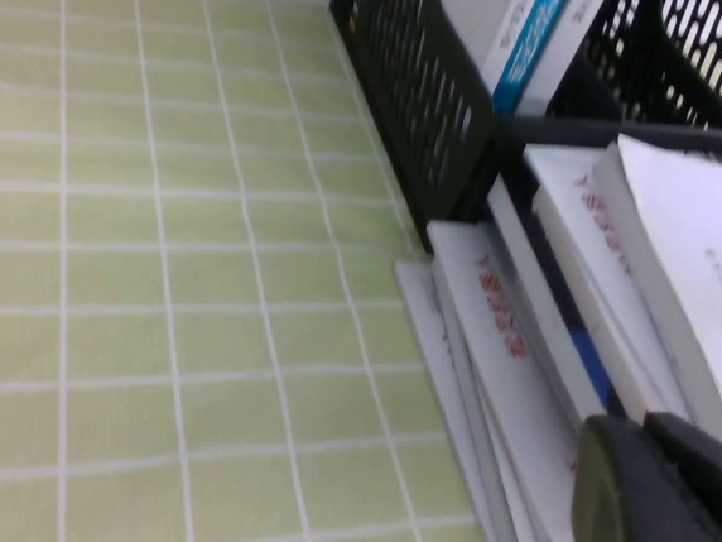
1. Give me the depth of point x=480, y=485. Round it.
Approx. 14 in
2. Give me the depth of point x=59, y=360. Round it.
Approx. 14 in
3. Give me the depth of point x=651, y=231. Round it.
Approx. 14 in
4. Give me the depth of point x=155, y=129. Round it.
Approx. 19 in
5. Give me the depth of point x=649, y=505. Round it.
Approx. 3 in
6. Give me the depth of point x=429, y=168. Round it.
Approx. 19 in
